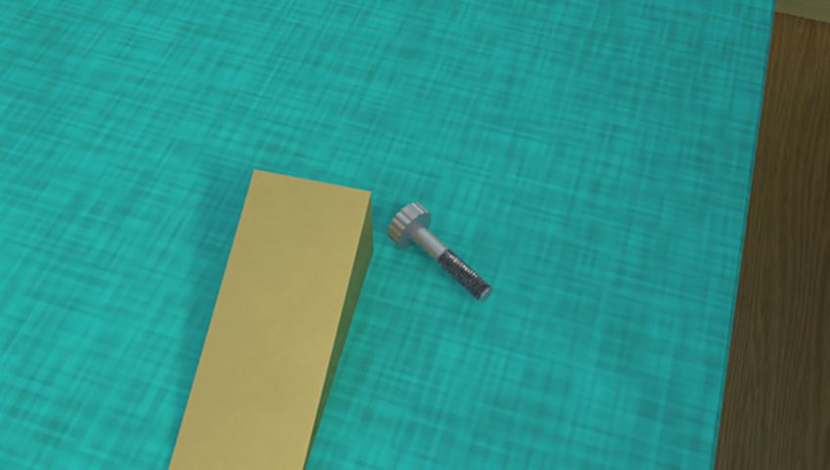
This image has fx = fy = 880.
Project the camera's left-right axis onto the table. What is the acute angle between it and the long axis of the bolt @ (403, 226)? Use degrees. 48
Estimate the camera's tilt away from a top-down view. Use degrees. 35
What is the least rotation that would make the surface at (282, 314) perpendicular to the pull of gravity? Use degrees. 19
